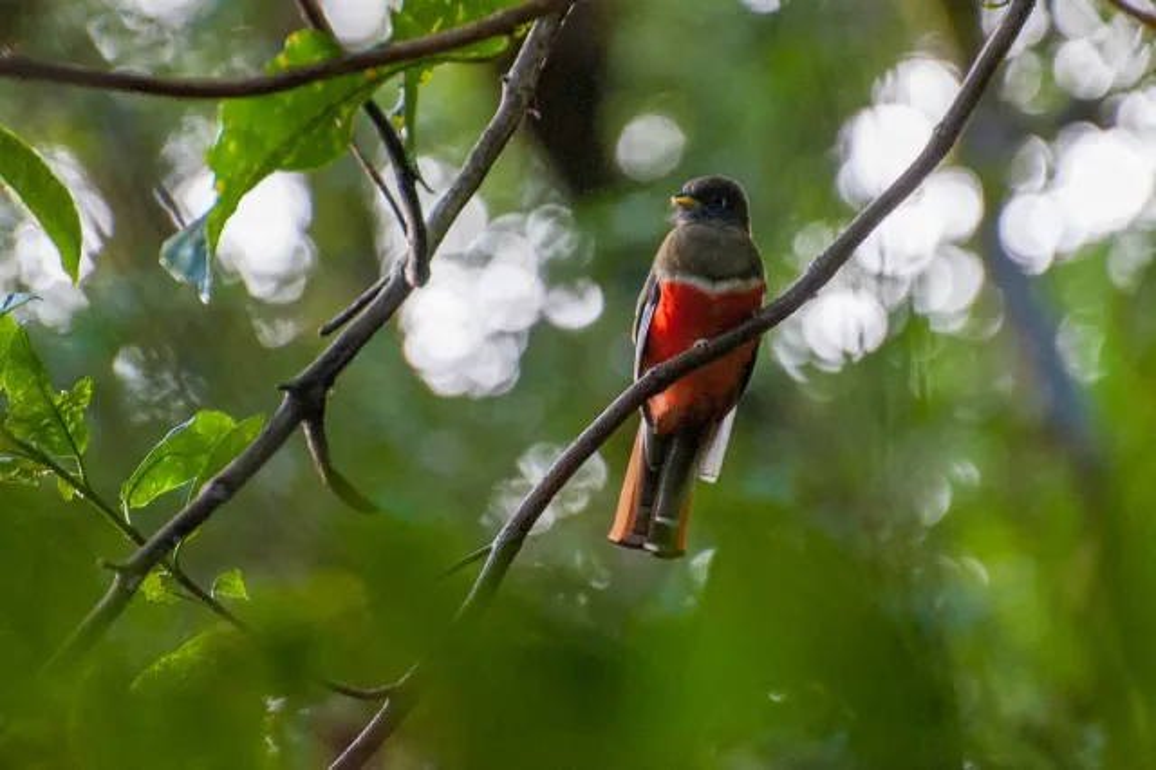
When the green leaf near (286, 127) and the point at (307, 647) are compared by camera distance, the farther is the green leaf near (286, 127).
The distance from the camera to the diagonal branch near (327, 362) is 135.0 cm.
The point at (33, 646) lies at roughly 98.5 cm from the camera.
The point at (253, 635) appears at a camera distance of 99.8 cm.
From the point at (33, 646) to the green leaf near (286, 127) it is 39.4 cm.
Looking through the camera, the point at (1001, 619) is about 103.0 cm away.
